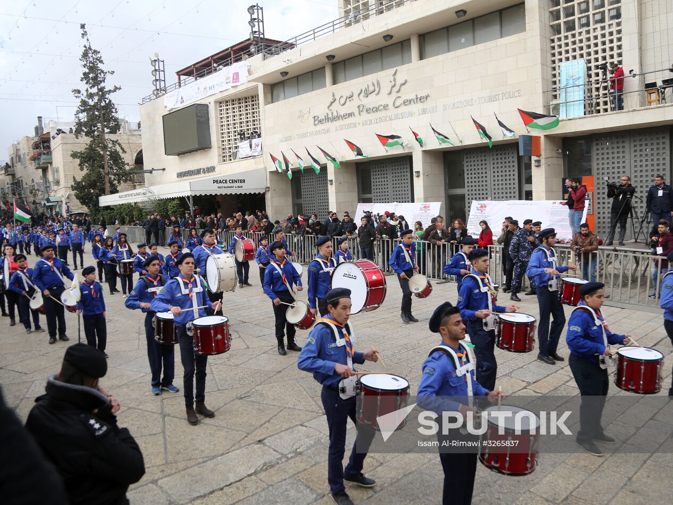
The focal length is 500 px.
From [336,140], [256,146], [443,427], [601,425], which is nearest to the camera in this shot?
[443,427]

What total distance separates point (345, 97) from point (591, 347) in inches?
801

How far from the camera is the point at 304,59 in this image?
79.9 feet

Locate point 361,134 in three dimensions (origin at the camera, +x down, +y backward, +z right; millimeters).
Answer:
(-5414, -23096, 1125)

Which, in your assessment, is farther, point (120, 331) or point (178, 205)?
point (178, 205)

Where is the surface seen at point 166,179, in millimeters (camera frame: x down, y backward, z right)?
(-5232, -35866, -12152)

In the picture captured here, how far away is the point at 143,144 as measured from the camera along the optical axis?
124 feet

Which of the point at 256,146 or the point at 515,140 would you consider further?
the point at 256,146

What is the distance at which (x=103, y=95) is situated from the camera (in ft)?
134

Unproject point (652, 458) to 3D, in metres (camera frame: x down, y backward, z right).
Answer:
(2.02, -5.01, 3.11)

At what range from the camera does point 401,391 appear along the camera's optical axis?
4.16 metres

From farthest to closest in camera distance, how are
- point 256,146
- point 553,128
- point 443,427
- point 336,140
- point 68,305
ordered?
point 256,146 → point 336,140 → point 553,128 → point 68,305 → point 443,427

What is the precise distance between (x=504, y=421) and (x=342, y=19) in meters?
23.3

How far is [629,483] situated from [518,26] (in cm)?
1731

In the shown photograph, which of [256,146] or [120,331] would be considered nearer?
[120,331]

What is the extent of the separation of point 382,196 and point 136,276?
11.6m

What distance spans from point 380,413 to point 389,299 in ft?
29.3

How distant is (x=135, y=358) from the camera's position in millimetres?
9013

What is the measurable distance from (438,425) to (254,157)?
26863mm

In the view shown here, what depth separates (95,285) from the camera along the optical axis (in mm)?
8654

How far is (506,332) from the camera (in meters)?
6.21

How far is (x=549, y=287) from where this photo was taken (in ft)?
25.7

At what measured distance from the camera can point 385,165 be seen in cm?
2377
